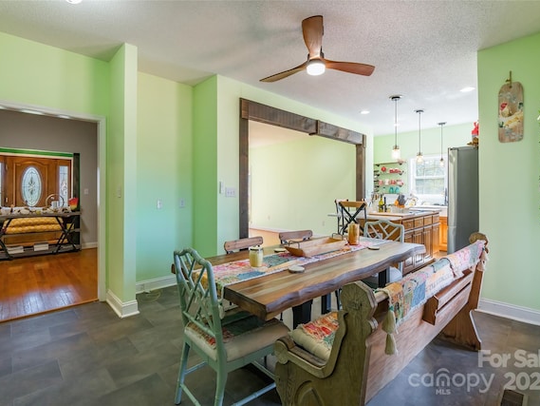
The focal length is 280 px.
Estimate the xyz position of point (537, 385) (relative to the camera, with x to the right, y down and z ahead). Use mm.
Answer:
(1742, 1186, 1786)

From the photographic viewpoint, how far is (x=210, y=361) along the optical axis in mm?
1401

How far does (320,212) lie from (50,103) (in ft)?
18.9

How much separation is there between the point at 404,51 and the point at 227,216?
274 centimetres

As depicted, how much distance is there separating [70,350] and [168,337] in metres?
0.72

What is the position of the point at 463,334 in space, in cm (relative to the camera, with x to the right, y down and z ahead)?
(153, 103, 217)

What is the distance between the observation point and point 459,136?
6.06 metres

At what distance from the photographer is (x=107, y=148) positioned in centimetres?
317

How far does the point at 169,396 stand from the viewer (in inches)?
66.9

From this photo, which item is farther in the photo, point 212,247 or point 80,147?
point 80,147

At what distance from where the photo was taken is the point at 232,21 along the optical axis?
2400 millimetres

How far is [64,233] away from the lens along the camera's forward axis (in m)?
5.73

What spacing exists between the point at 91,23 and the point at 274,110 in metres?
2.36

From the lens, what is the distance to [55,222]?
19.0 ft

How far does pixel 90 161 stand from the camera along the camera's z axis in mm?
6271

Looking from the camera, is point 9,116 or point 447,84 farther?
point 9,116

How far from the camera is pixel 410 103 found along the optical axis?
4565 mm

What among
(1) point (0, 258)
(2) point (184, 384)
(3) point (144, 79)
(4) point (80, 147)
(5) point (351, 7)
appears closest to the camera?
(2) point (184, 384)

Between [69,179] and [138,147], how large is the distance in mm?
4102

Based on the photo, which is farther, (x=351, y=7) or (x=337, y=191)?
(x=337, y=191)

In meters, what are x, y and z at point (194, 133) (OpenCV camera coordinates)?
(-1.06, -0.97, 3.90)

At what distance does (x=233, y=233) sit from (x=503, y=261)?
9.75ft

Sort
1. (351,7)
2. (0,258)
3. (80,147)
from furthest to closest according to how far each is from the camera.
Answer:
1. (80,147)
2. (0,258)
3. (351,7)
